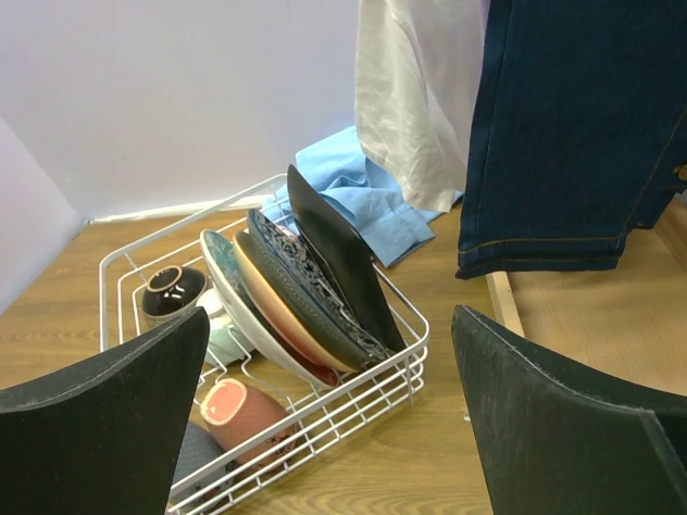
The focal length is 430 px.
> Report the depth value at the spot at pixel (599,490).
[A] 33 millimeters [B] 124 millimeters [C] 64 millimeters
C
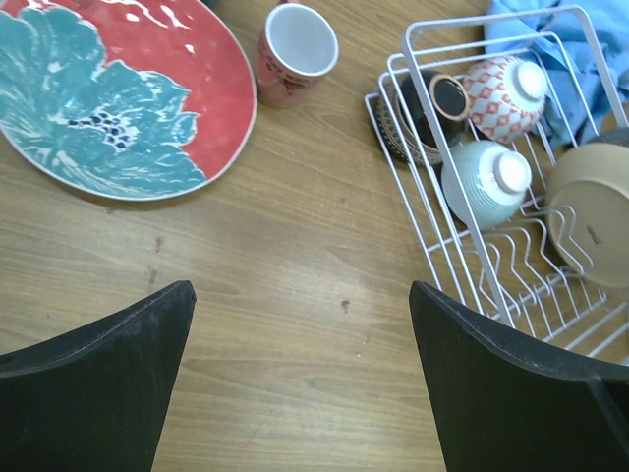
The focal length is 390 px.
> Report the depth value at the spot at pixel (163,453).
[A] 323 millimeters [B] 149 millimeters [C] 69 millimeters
A
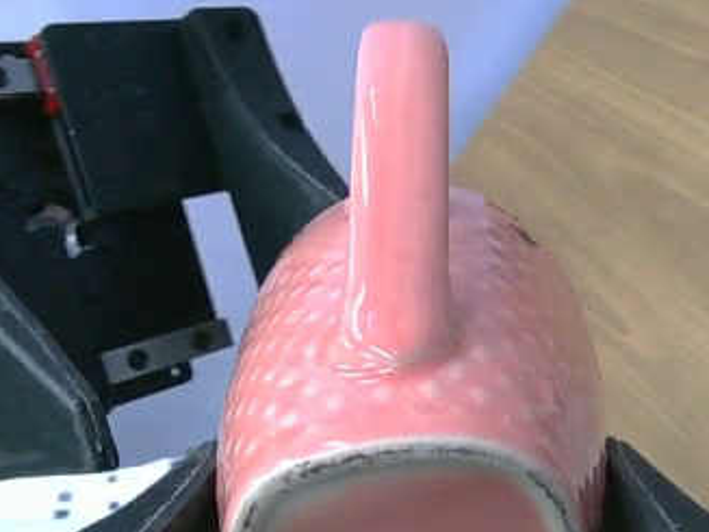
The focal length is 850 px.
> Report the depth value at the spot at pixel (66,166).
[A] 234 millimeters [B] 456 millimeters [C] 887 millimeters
A
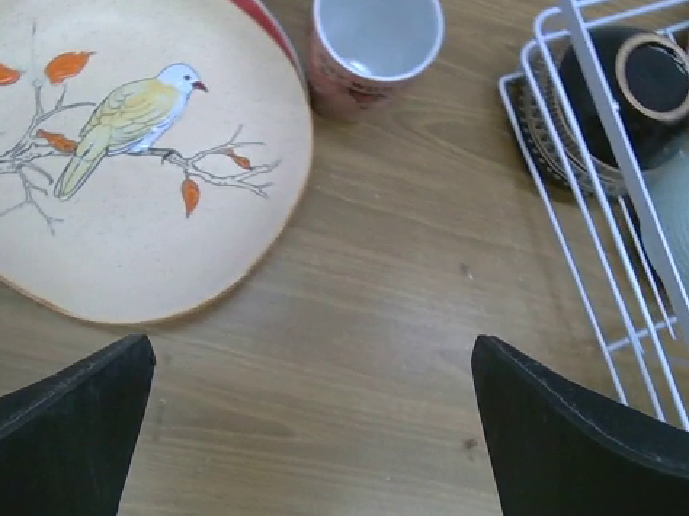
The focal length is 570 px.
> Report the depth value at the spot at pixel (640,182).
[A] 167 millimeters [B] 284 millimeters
B
